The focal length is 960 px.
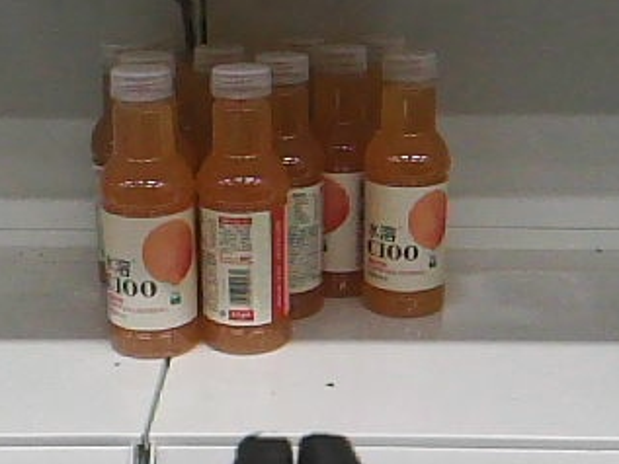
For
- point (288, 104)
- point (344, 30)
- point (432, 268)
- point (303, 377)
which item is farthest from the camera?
point (344, 30)

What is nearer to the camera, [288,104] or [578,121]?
[288,104]

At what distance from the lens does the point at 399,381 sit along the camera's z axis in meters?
0.64

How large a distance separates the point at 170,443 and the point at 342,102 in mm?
302

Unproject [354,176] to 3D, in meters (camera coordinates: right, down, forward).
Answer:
(0.034, -0.042, 0.740)

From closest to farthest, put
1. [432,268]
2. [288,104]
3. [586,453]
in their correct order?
[586,453]
[288,104]
[432,268]

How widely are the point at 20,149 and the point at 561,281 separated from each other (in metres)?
0.48

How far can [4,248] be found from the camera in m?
0.87

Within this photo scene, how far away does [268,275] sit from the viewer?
2.159 ft

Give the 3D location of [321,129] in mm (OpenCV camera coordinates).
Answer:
(8, -78, 737)

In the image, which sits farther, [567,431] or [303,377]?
[303,377]

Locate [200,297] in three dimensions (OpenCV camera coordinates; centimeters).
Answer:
(-7.8, 4.7, 68.1)

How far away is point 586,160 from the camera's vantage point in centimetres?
86.9

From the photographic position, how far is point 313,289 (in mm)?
734

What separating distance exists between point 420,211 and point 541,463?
216mm

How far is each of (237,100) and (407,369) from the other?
0.21 m

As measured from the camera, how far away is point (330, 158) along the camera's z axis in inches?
29.12

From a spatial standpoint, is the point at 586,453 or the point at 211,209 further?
the point at 211,209

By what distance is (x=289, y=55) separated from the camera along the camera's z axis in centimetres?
70.0

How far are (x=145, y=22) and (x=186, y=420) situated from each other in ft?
1.27

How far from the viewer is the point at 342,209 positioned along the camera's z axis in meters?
0.75

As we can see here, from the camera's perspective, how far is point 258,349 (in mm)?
672

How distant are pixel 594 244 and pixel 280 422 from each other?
1.384 ft
